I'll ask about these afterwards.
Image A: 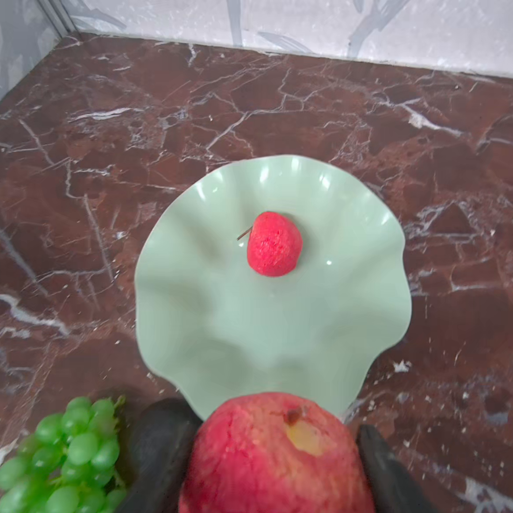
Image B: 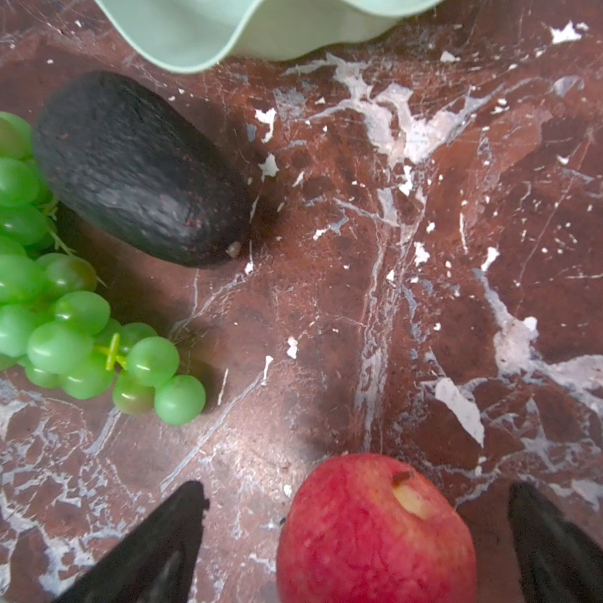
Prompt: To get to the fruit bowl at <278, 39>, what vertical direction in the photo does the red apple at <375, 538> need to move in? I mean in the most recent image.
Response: up

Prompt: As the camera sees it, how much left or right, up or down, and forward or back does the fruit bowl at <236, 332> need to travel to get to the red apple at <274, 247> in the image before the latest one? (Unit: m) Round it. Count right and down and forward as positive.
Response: [+0.04, -0.07, -0.01]

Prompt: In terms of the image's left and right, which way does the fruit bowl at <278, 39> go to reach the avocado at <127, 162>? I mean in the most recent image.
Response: left

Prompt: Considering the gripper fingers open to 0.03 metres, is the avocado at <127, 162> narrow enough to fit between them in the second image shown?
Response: no

